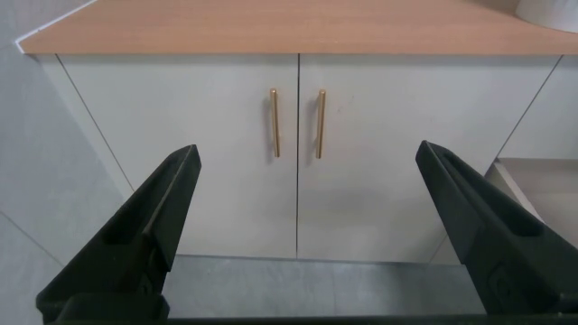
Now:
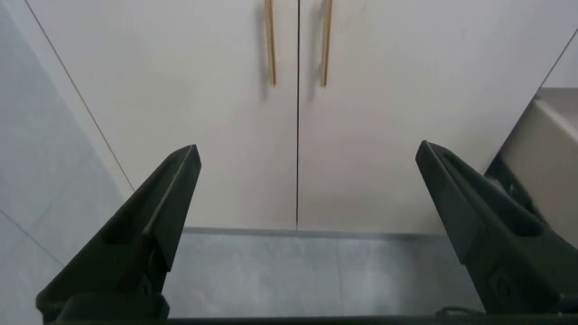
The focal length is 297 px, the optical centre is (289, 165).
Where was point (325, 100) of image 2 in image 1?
[320, 163]
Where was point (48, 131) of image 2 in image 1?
[88, 189]
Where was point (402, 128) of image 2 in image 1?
[386, 183]
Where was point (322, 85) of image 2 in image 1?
[318, 157]
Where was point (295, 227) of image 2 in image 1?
[295, 255]
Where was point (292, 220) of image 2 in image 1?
[292, 250]
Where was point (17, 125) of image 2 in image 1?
[67, 189]
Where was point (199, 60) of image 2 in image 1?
[215, 134]
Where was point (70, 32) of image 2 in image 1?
[110, 114]
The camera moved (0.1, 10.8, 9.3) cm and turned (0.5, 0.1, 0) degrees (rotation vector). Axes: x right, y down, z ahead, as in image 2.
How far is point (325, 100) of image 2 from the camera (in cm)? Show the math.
Same point in image 1: (320, 163)
Lens distortion: small
Without the rotation = (320, 163) rotated by (-0.5, -0.1, 0) degrees = (319, 166)
Shift in y = 166 − 100 = 66 px
Pixels from centre = 166 − 165 = 1 px
Depth = (focal length × move down − pixels from centre × move ahead) ÷ shift = (297 × 10.8 − 1 × 9.3) ÷ 66 = (3207.6 − 9.3) ÷ 66 = 3198.3 ÷ 66 = 48.5 cm
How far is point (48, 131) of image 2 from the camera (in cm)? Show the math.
Same point in image 1: (88, 189)
Lens distortion: small
Without the rotation = (88, 189) rotated by (-0.5, -0.1, 0) degrees = (87, 192)
Shift in y = 192 − 131 = 61 px
Pixels from centre = 192 − 165 = 27 px
Depth = (focal length × move down − pixels from centre × move ahead) ÷ shift = (297 × 10.8 − 27 × 9.3) ÷ 61 = (3207.6 − 251.1) ÷ 61 = 2956.5 ÷ 61 = 48.5 cm
